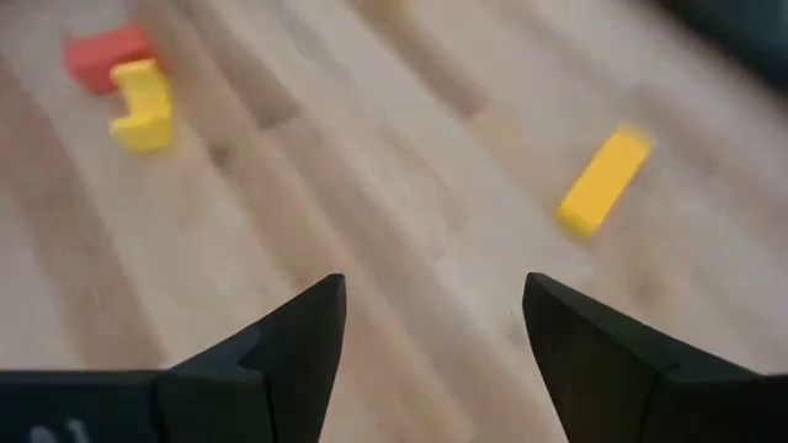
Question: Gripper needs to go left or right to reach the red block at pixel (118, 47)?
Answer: Left

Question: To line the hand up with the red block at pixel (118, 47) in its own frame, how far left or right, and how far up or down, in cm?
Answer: 22.9 cm left / 7.7 cm up

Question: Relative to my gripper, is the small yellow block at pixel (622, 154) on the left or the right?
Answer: Right

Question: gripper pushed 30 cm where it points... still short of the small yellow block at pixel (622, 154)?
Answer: No

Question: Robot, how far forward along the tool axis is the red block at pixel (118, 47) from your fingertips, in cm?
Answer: 23.9 cm

